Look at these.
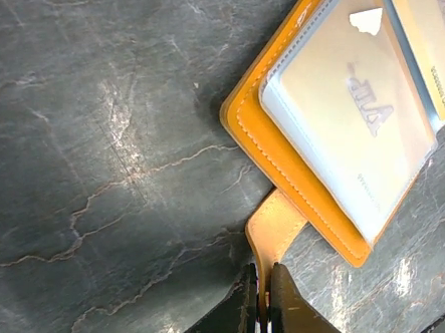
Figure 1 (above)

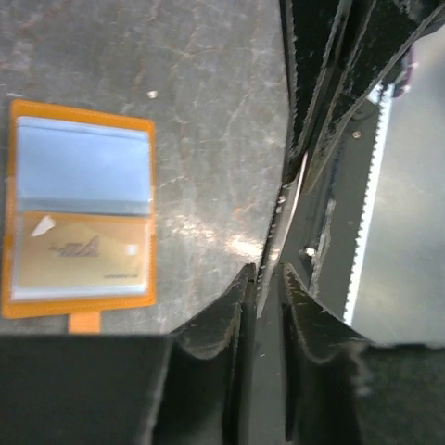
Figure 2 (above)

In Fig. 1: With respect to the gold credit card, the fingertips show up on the left side of the frame.
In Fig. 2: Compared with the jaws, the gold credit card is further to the left in the image.
